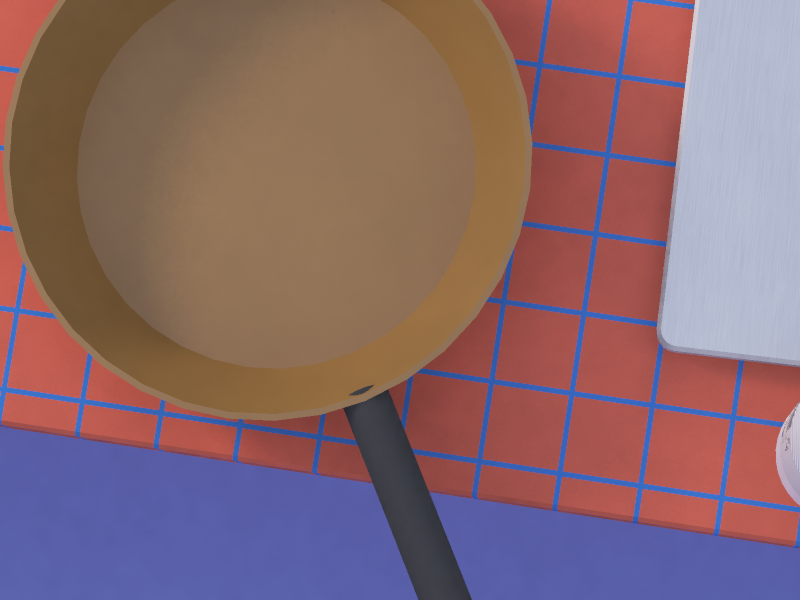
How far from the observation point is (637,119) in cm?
145.7

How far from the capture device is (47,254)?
4.707 feet

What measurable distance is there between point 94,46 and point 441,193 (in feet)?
0.573

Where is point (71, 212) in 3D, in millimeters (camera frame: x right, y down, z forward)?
(-152, -41, 1459)

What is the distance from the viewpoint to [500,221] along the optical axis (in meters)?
1.424

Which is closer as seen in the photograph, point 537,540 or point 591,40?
point 591,40

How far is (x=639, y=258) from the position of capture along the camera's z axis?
4.757 feet

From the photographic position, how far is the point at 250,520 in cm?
206.5

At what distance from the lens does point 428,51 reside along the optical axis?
1.463 m

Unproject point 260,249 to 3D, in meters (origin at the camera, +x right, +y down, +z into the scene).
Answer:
(-0.065, -0.023, 1.458)

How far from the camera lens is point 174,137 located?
1.466m

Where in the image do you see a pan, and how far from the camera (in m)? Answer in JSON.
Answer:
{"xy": [274, 207], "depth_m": 1.460}

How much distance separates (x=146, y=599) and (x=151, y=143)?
657 millimetres

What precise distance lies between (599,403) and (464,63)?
168mm

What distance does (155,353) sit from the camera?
4.723ft

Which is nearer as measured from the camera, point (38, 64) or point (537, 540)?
point (38, 64)

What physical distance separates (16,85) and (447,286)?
216mm
